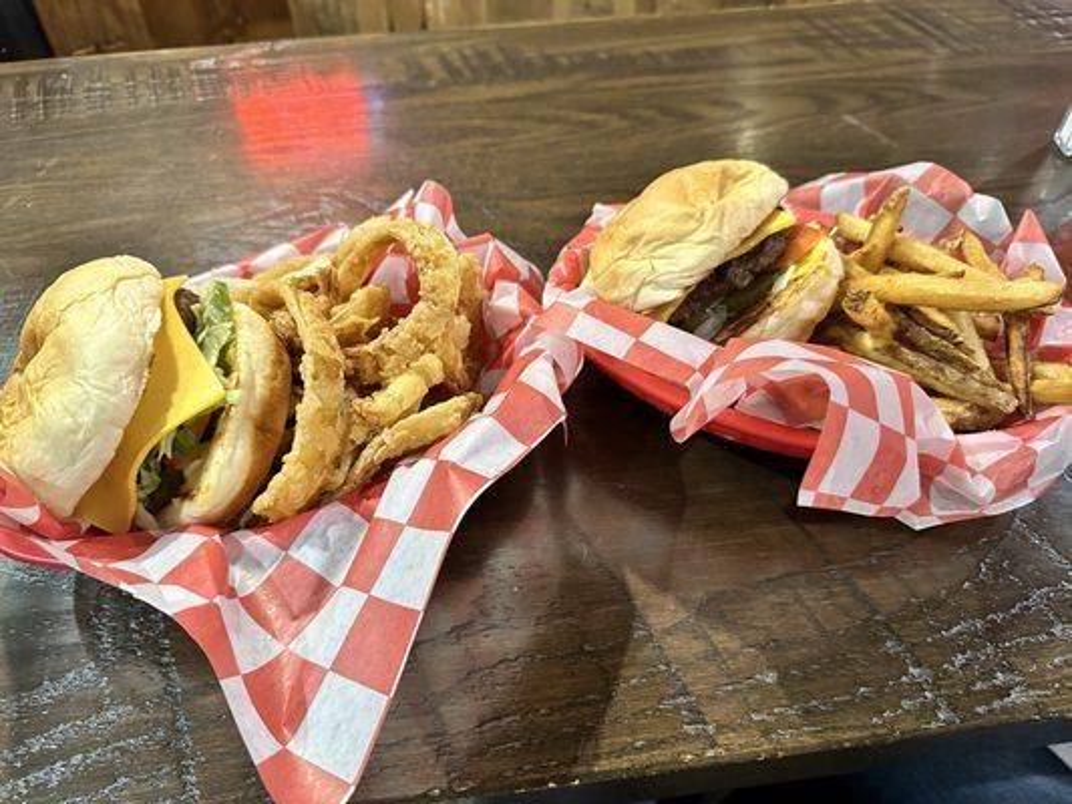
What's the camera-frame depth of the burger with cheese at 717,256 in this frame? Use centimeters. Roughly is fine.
55 centimeters

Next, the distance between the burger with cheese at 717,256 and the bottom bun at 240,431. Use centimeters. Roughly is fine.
22 centimeters

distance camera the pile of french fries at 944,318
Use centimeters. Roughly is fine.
55 centimeters

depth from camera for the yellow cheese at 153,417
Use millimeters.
485 millimeters

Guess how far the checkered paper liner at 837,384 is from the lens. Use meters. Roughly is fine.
0.50 meters

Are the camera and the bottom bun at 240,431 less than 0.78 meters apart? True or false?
true

